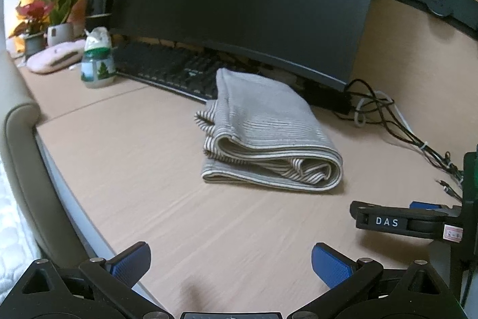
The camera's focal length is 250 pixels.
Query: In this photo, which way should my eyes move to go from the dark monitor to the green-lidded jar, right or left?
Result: Left.
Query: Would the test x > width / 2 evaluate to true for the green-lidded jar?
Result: No.
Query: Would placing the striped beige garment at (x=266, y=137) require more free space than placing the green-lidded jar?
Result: Yes.
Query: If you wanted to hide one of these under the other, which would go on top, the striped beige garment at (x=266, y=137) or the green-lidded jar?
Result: The striped beige garment.
